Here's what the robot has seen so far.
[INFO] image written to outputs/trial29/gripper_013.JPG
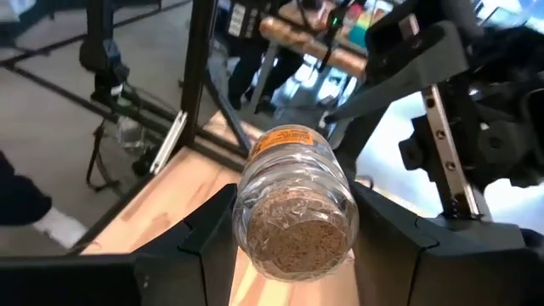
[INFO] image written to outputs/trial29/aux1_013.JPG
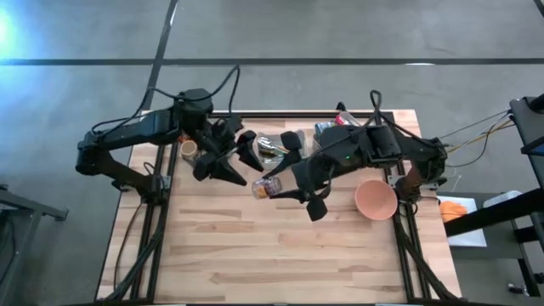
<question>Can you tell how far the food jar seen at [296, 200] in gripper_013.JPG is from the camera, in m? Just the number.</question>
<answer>0.082</answer>
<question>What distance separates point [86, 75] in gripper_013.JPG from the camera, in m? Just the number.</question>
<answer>2.052</answer>
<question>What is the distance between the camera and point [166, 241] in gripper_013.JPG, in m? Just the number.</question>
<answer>0.064</answer>
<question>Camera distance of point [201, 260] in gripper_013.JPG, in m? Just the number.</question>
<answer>0.060</answer>
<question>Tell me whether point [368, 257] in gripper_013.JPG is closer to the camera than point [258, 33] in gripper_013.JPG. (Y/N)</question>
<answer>Y</answer>
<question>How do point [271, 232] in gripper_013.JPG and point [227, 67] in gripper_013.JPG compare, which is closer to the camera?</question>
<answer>point [271, 232] in gripper_013.JPG</answer>
